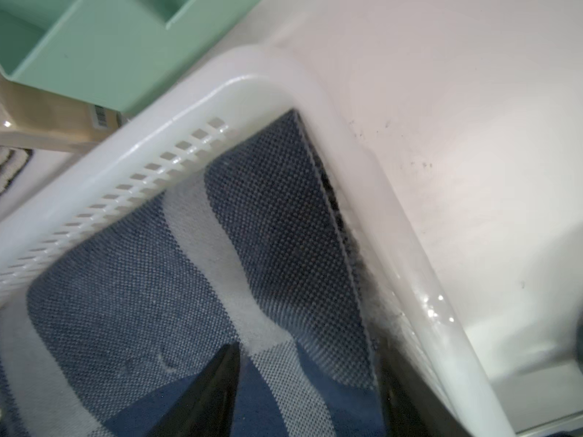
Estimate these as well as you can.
Depth ordering question: pixel x=500, y=42 in front of pixel x=218, y=362 relative to the camera?
[1] No
[2] Yes
1
camera to pixel x=509, y=396 distance pls
[1] 0.410 m
[2] 0.195 m
2
What's the depth of pixel x=401, y=109 in this frame?
[1] 0.180 m
[2] 0.086 m
[3] 0.260 m
[4] 0.124 m
1
What's the z-distance of pixel x=307, y=157 from the camera?
[1] 0.064 m
[2] 0.304 m
[3] 0.108 m
[4] 0.181 m
3
Straight-line distance, pixel x=509, y=396 to pixel x=500, y=42?
[1] 0.258 m
[2] 0.121 m
1
